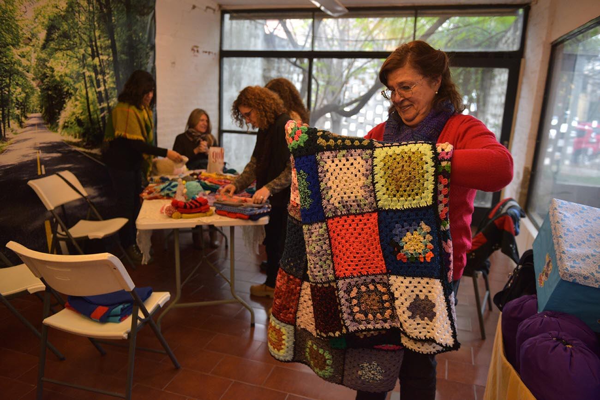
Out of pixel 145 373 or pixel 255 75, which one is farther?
pixel 255 75

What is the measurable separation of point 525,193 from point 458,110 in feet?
11.7

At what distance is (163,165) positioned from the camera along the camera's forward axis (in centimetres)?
402

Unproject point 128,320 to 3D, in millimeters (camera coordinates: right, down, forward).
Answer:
(-805, 564, 2008)

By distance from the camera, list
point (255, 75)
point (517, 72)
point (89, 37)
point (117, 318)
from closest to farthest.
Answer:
point (117, 318)
point (89, 37)
point (517, 72)
point (255, 75)

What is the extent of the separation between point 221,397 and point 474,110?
467cm

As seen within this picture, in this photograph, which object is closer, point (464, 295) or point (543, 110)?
point (464, 295)

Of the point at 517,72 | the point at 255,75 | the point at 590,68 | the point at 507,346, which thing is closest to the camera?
the point at 507,346

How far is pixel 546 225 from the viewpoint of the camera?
1464 millimetres

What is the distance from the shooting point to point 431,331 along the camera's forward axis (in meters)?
1.15

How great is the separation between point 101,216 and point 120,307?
2133 millimetres

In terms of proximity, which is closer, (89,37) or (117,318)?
(117,318)

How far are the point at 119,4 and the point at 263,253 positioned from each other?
107 inches

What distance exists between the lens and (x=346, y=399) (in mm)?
2170

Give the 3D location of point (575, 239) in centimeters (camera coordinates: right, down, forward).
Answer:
(82, 12, 127)

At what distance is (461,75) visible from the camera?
529cm

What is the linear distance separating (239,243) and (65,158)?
1790 millimetres

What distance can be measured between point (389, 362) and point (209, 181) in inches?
91.0

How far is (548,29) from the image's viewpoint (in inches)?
159

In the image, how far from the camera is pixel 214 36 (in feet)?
19.3

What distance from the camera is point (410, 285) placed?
1160mm

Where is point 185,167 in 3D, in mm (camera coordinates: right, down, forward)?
(-1053, -296, 3938)

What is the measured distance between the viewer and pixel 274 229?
303 centimetres
